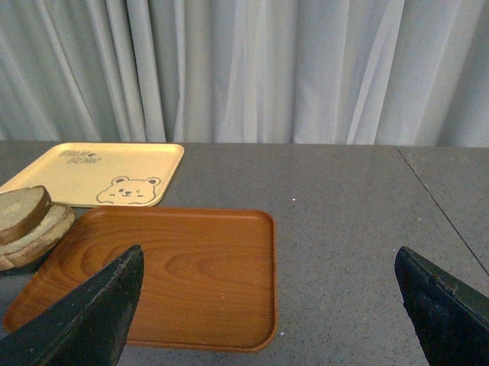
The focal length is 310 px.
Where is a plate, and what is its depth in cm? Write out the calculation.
Location: (84, 174)
Edges: (17, 174), (172, 174)
Size in pixels = 172 - 17 = 155 px
True size ≈ 31.4 cm
Distance from the camera = focal length * true size / size in pixels = 310 * 31.4 / 155 = 62.8 cm
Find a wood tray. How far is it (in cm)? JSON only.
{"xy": [208, 299], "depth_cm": 36.3}
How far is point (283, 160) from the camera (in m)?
0.650
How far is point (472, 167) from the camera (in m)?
0.619
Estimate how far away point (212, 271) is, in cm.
39.8
